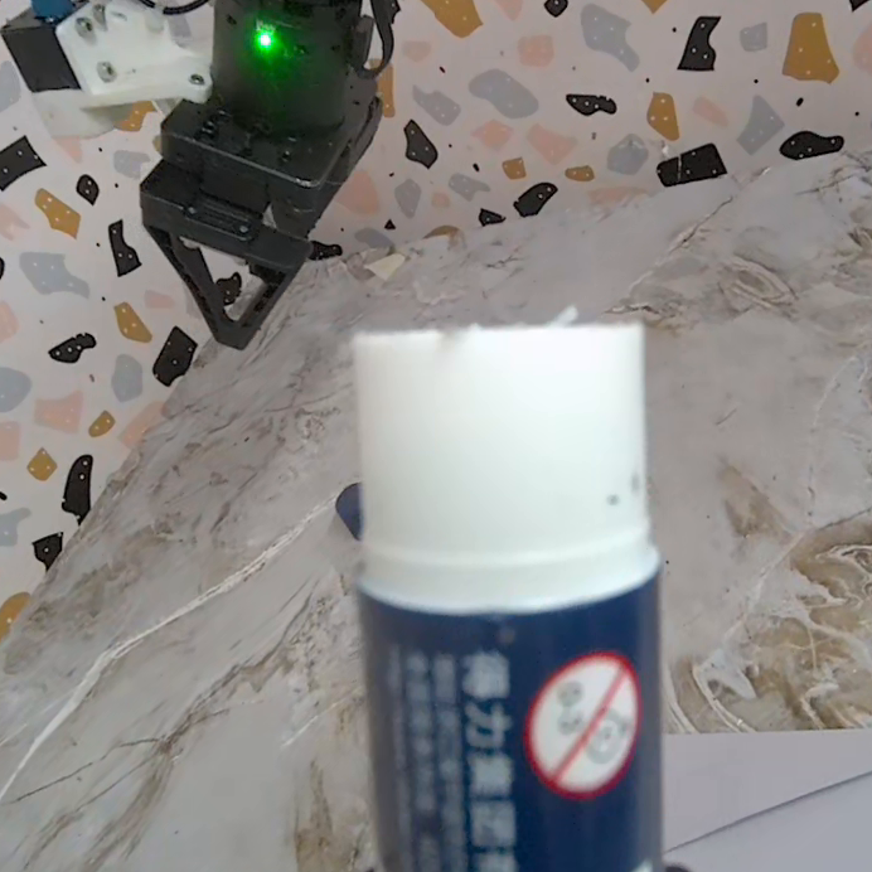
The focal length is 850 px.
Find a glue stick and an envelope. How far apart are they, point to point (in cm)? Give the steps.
Glue stick: pixel (509, 557), depth ≈ 5.9 cm
Envelope: pixel (778, 804), depth ≈ 33.4 cm
Gap in the image plane ≈ 15.8 cm
Depth gap = 33.4 − 5.9 = 27.5 cm
Straight-line distance = √(gap in the image plane² + depth gap²) = √(15.8² + 27.5²) = 31.7 cm
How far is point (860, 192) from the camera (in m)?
0.584
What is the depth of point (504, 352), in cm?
5.9
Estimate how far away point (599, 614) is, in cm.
6.1
